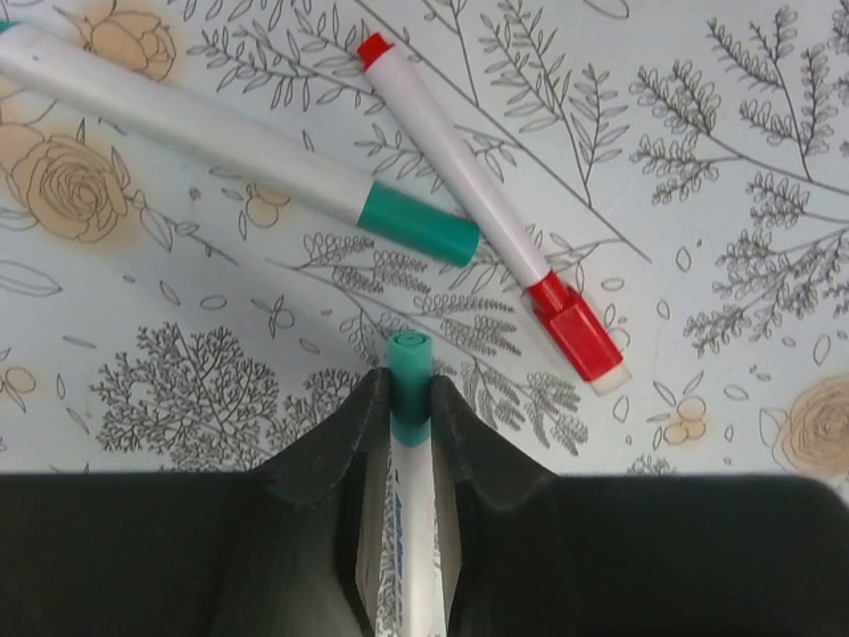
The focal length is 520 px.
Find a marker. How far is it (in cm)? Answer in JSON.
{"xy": [187, 122], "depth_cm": 12.4}
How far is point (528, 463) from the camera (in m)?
0.084
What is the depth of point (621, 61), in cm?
12.7
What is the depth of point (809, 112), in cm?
13.2
